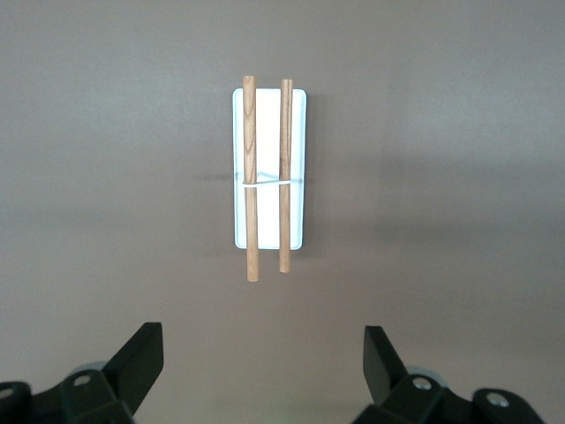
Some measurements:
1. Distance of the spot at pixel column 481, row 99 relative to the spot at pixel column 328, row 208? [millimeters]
roughly 273 mm
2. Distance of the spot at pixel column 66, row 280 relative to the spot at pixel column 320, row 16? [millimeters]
roughly 574 mm
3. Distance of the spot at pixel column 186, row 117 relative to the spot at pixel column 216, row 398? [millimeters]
roughly 493 mm
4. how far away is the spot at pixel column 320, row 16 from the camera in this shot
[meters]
roughly 0.472 m
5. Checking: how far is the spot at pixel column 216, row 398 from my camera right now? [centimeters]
roughly 62.1 cm
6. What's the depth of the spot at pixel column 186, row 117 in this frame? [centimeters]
roughly 50.6 cm
